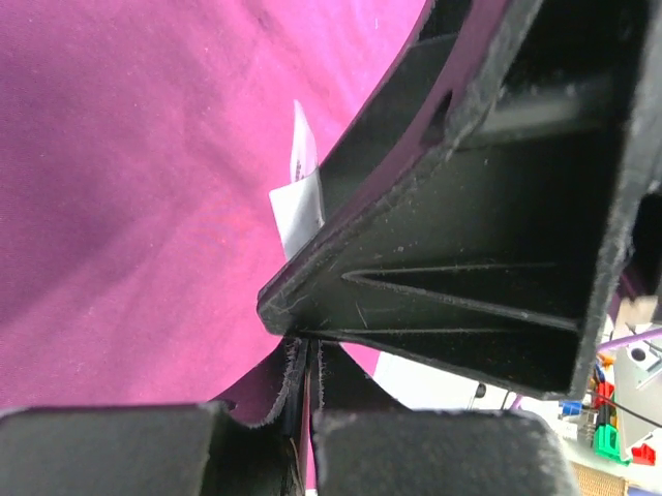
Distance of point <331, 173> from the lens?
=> Around 14.2 cm.
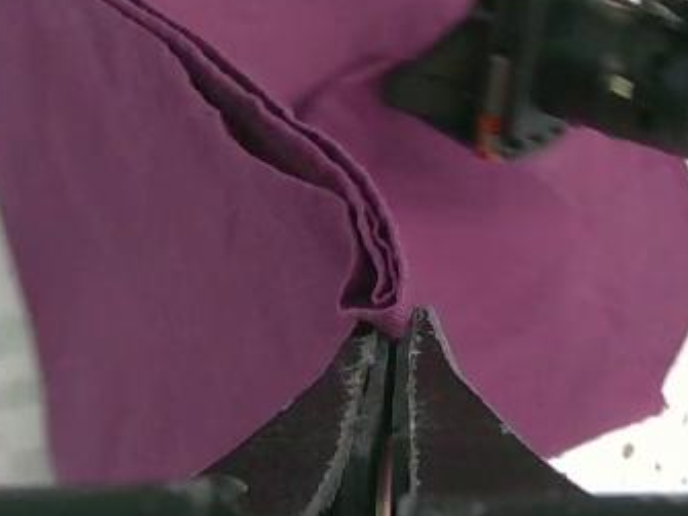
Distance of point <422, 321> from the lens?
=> Around 13.3 cm.
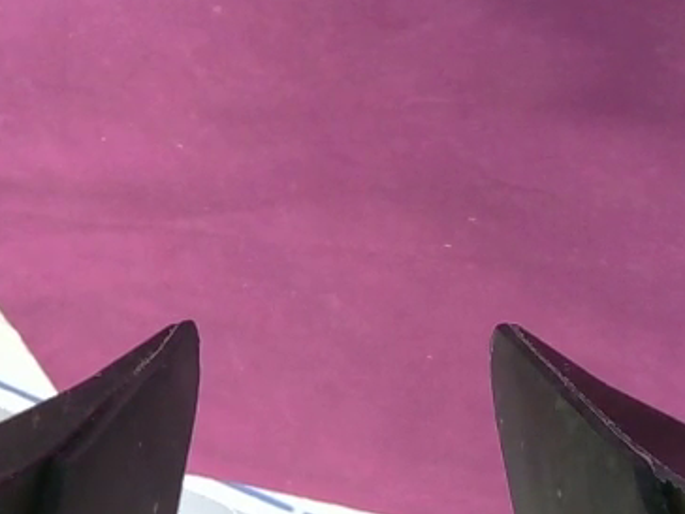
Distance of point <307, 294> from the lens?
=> Around 25.9 cm.
